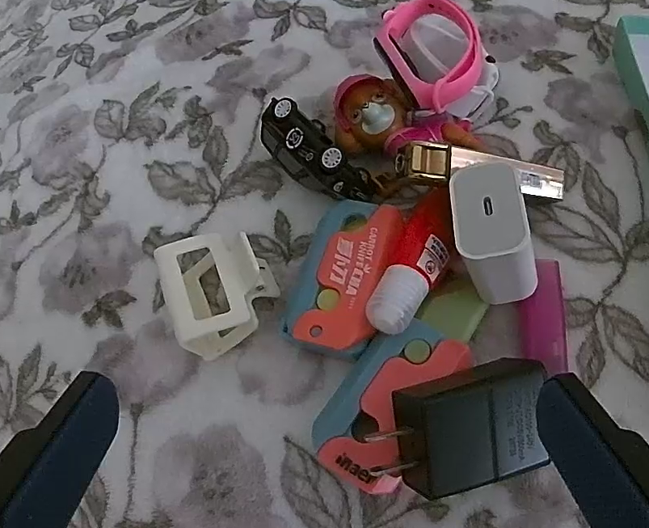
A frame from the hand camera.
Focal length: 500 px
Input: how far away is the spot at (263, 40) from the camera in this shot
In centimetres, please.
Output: Its depth is about 31.5 cm.
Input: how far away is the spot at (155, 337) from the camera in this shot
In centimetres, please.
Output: Its depth is about 24.2 cm.
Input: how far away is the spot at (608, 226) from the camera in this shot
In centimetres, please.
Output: Its depth is about 21.5 cm.
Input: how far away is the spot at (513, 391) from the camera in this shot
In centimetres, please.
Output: Its depth is about 15.8 cm.
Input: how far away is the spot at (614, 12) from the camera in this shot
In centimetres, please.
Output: Its depth is about 26.8 cm.
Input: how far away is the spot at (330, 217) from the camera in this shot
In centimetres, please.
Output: Its depth is about 22.8 cm.
